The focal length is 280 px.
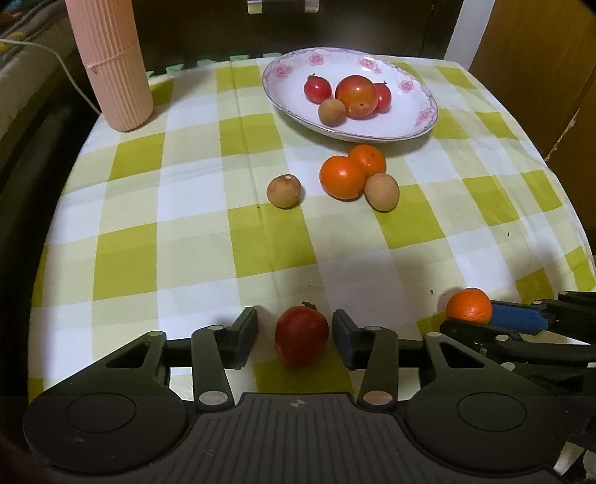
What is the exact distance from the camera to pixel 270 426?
51 millimetres

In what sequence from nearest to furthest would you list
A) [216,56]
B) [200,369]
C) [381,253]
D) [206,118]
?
1. [200,369]
2. [381,253]
3. [206,118]
4. [216,56]

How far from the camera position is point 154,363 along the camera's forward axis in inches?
2.83

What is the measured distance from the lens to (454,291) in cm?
18.3

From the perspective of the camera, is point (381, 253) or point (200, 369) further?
point (381, 253)

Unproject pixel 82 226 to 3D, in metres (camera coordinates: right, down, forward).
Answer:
(-0.181, -0.021, 0.183)

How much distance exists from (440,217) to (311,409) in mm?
206

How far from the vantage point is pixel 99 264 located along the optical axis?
0.17 m

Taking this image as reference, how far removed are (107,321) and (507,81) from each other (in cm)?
104.3

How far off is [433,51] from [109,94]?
1.487 ft

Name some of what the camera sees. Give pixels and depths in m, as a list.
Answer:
- red tomato (301, 337): 0.136 m
- larger tomato (356, 96): 0.225 m
- white flowered plate (282, 108): 0.209 m
- tall ribbed pink cylinder (108, 60): 0.155 m
- green-checked tablecloth (260, 253): 0.187 m

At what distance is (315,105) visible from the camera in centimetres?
25.5

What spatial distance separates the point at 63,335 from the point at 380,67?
16.35 inches

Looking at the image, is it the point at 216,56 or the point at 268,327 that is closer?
the point at 268,327

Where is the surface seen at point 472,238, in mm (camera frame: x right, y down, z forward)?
(151, -12, 205)

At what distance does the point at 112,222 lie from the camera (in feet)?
0.61

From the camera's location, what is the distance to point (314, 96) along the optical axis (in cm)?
24.6

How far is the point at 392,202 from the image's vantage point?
0.646 feet
